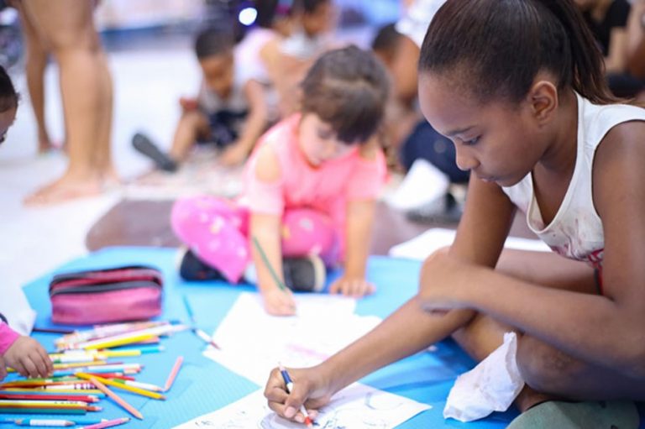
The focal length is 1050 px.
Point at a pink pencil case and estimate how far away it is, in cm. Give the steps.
Pixel: (106, 295)
Edge pixels: (51, 300), (161, 290)
Apparent size = √((161 - 51)² + (300 - 290)²) = 110 px
True size ≈ 20.0 cm
Depth = focal length · true size / apparent size = 1050 · 20.0 / 110 = 190.9 cm
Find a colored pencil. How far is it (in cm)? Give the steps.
Pixel: (123, 386)
Edge pixels: (76, 374), (165, 399)
Apparent size = √((165 - 76)² + (399 - 374)²) = 92 px
True size ≈ 14.4 cm
Depth = focal length · true size / apparent size = 1050 · 14.4 / 92 = 164.3 cm
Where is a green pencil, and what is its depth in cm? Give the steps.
Pixel: (269, 265)
Edge pixels: (253, 237), (285, 291)
Apparent size = √((285 - 253)² + (291 - 237)²) = 63 px
True size ≈ 11.9 cm
Depth = focal length · true size / apparent size = 1050 · 11.9 / 63 = 198.3 cm
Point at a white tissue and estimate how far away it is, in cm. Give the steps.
Pixel: (487, 384)
Edge pixels: (454, 418), (516, 336)
Apparent size = √((516 - 454)² + (418 - 336)²) = 103 px
True size ≈ 15.7 cm
Depth = focal length · true size / apparent size = 1050 · 15.7 / 103 = 160.0 cm
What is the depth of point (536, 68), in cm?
145.2
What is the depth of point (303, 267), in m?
2.088
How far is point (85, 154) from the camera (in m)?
2.860
